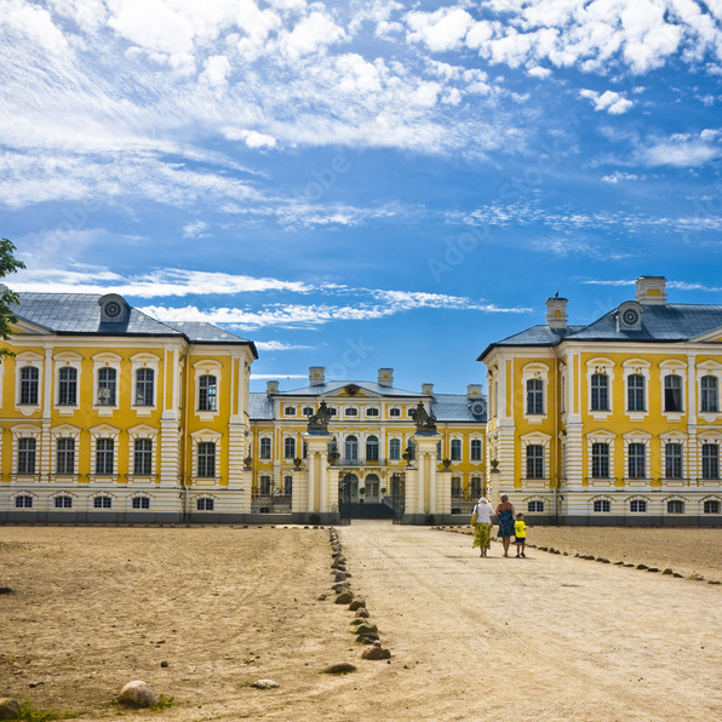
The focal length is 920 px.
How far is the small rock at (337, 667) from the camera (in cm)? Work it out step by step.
Edge pixels: (321, 671), (356, 667)
True size: about 29.7 cm
Size in the image = sqrt((356 - 321)^2 + (671 - 667)^2) = 35 px
Depth = focal length * true size / size in the image = 920 * 29.7 / 35 = 780.7 cm
